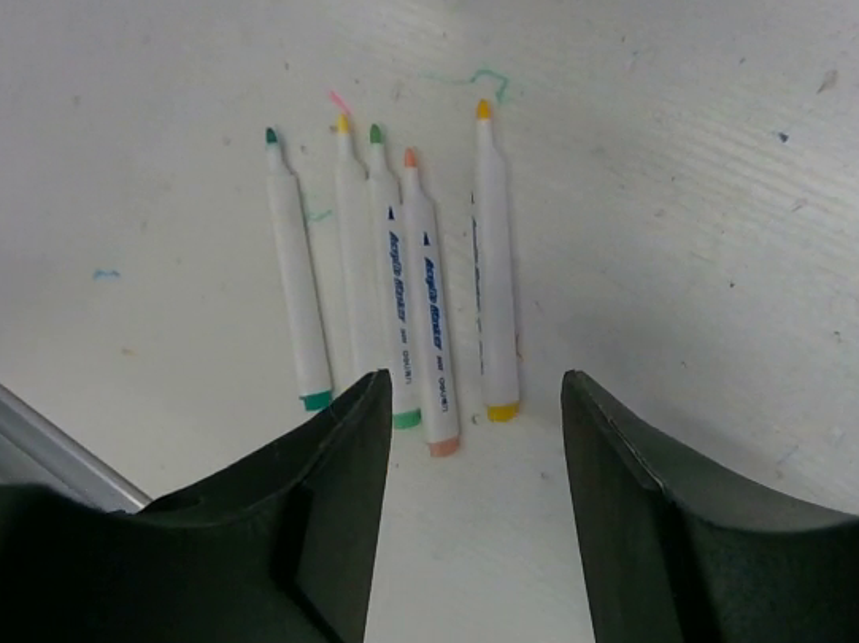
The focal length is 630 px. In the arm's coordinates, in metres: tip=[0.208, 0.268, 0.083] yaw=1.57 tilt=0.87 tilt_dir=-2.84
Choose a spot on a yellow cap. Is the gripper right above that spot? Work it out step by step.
Yellow cap: pixel (497, 415)
Where the gripper would land: (546, 322)
Error right in the image ≈ -0.017 m
Error up in the image ≈ -0.034 m
Image right, in the arm's axes = (cos(yaw), sin(yaw)) = (cos(1.57), sin(1.57)) = (0.001, 1.000)
Image up, in the arm's axes = (-sin(yaw), cos(yaw)) = (-1.000, 0.001)
Move = error right * image right + error up * image up = -0.017 * (0.001, 1.000) + (-0.034) * (-1.000, 0.001) = (0.034, -0.017) m
Target = tip + move = (0.208, 0.268) + (0.034, -0.017) = (0.242, 0.251) m
Distance to move = sqrt(0.034^2 + (-0.017)^2) = 0.038 m
Lined up (within 0.02 m)? 0.038 >= 0.02, so no
